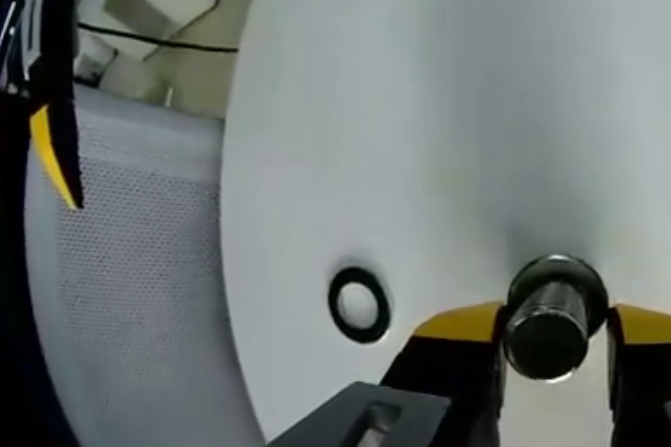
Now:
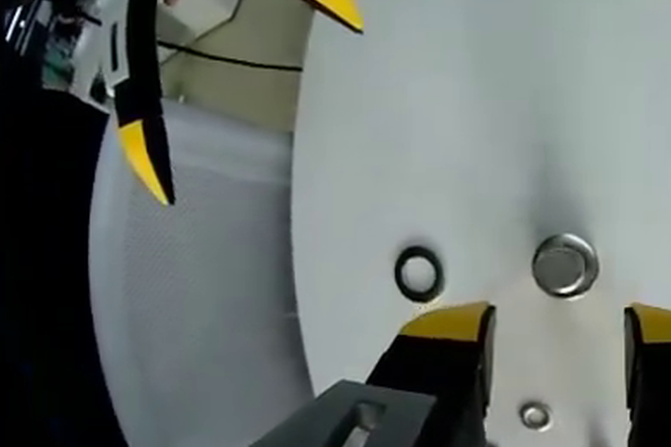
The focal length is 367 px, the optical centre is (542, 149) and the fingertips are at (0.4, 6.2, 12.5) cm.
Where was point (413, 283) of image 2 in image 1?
[352, 317]
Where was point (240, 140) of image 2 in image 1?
[165, 131]
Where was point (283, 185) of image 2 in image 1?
[214, 183]
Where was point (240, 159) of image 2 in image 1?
[166, 154]
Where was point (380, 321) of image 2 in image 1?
[319, 361]
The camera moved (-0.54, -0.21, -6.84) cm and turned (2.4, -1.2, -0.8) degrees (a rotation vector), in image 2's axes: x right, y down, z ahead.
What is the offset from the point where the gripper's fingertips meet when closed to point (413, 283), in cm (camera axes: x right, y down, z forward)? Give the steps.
Match in image 1: (352, 317)
Lens distortion: too large to triangulate
Depth ≈ 21.0 cm
Right of the camera ≈ -8.2 cm
Down from the camera ≈ 8.5 cm
Offset = (right, down, depth) − fingertips = (-8.2, 8.5, 21.0) − (0.4, 6.2, 12.5) = (-8.6, 2.3, 8.5) cm
Between the fingers? no
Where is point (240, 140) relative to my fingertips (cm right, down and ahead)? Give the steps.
Match in image 1: (165, 131)
Lens distortion: too large to triangulate
Depth ≈ 21.4 cm
Right of the camera ≈ -23.6 cm
Down from the camera ≈ -0.7 cm
Offset = (right, down, depth) − fingertips = (-23.6, -0.7, 21.4) − (0.4, 6.2, 12.5) = (-24.0, -6.9, 8.9) cm
Between the fingers? no
